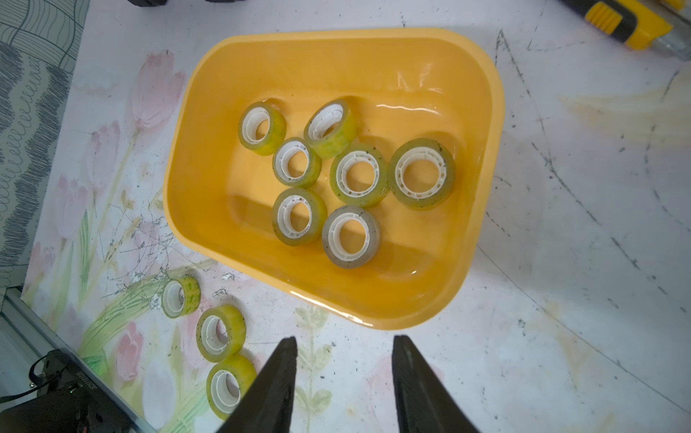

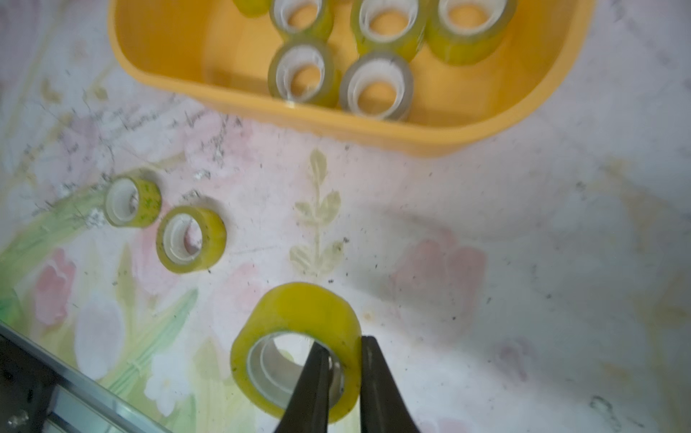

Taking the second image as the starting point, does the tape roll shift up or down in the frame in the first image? down
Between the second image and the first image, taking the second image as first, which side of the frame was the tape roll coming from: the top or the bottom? the top
